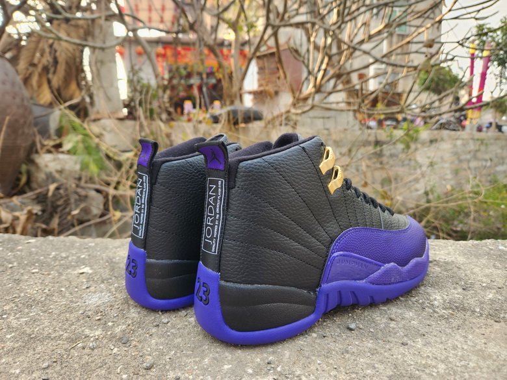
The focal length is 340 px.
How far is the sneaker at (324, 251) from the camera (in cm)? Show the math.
Edges: (200, 246), (428, 244)
Actual span parallel to the image plane ≈ 25.0 cm
Span in the image = √((428 − 200)² + (246 − 244)²) = 228 px
Depth = focal length × actual span ÷ span in the image = 340 × 25.0 ÷ 228 = 37.3 cm
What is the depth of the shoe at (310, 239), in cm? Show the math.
Edges: (202, 240), (428, 242)
Actual span parallel to the image plane ≈ 24.9 cm
Span in the image = √((428 − 202)² + (242 − 240)²) = 226 px
Depth = focal length × actual span ÷ span in the image = 340 × 24.9 ÷ 226 = 37.5 cm
